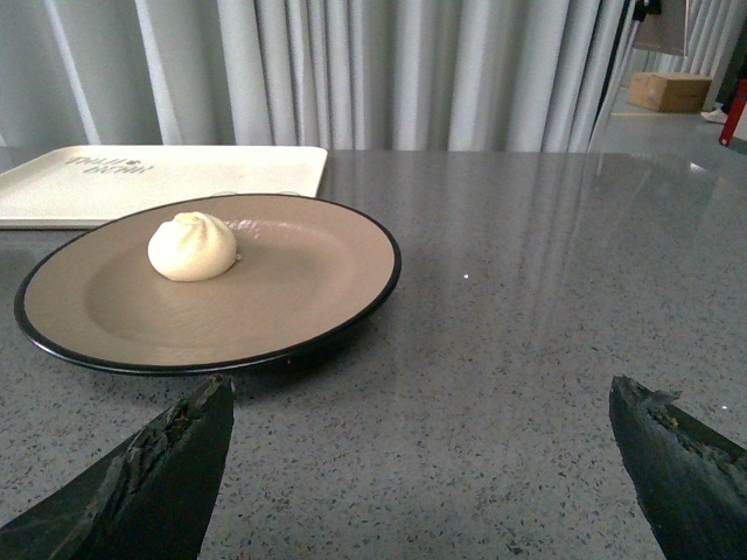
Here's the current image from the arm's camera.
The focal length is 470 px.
tcp to the plate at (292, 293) along the approach axis, how far
Around 0.190 m
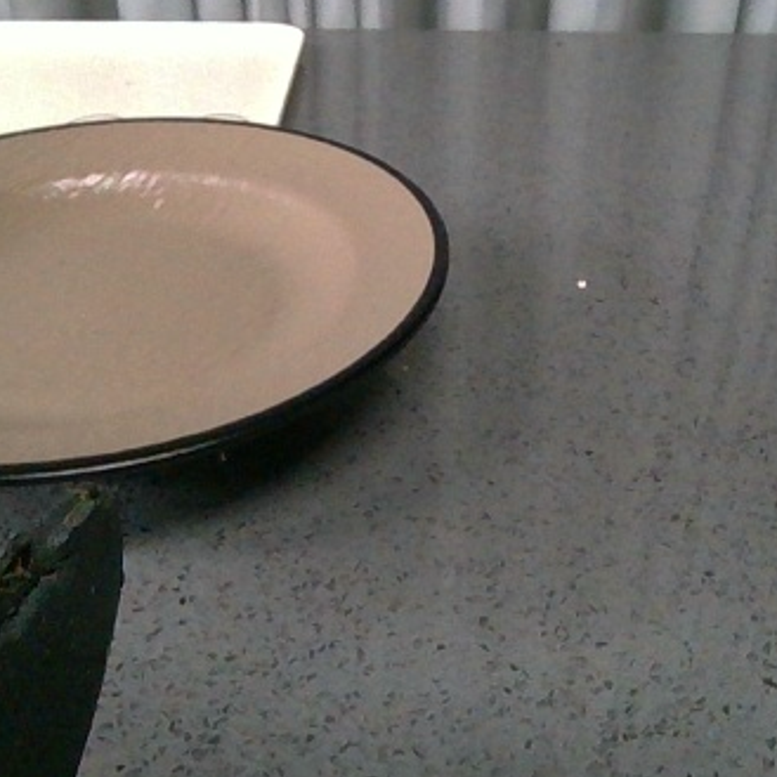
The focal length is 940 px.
tcp to the beige plate at (50, 294) along the approach axis, how far
Around 0.205 m
